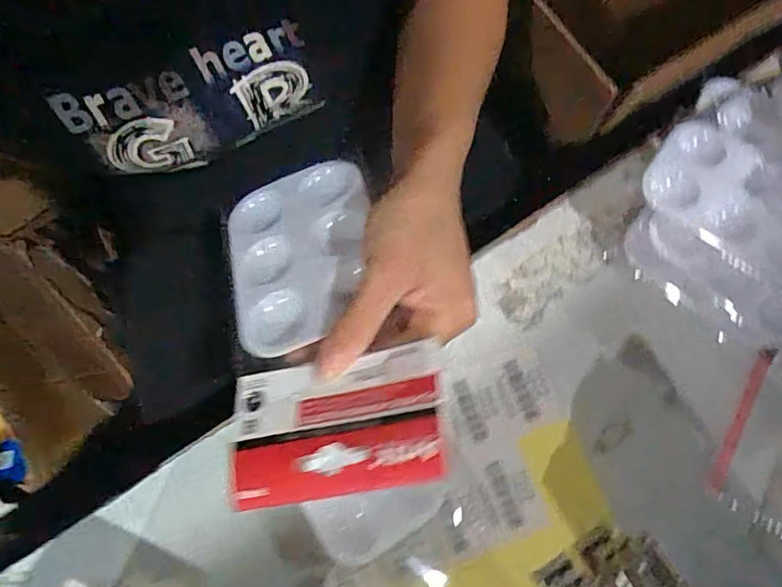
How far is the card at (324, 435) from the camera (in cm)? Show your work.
Edge pixels: (231, 448), (442, 420)
Physical span ≈ 9.5 cm
Apparent span = √((442 − 231)² + (448 − 420)²) = 213 px
Focal length ≈ 540 px
Depth = focal length × physical span / apparent span = 540 × 9.5 / 213 = 24.1 cm
